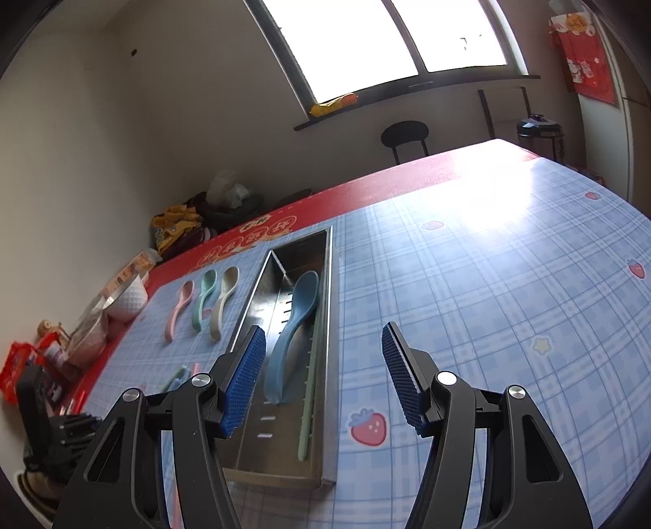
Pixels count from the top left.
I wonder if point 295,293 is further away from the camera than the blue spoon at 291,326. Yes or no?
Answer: Yes
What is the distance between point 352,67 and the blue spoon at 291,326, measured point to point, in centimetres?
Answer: 143.8
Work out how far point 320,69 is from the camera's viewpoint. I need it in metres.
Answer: 1.066
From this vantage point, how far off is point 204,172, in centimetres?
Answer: 130.5
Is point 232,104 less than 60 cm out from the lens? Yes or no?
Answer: No
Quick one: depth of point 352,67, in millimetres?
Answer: 1045
